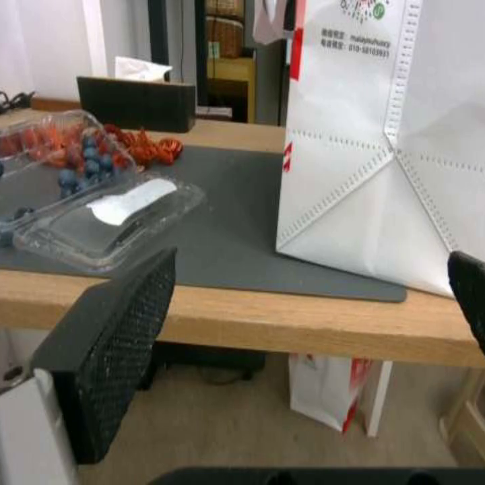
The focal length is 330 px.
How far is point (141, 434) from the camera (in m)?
1.089
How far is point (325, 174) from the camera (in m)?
0.307
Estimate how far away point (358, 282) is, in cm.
32.2
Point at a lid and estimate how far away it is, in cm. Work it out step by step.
Pixel: (120, 215)
Edges: (49, 256), (194, 186)
Span in the image = √((194 − 49)² + (256 − 186)²) = 161 px
Real span ≈ 20.3 cm
Distance = focal length × real span / span in the image = 330 × 20.3 / 161 = 41.6 cm
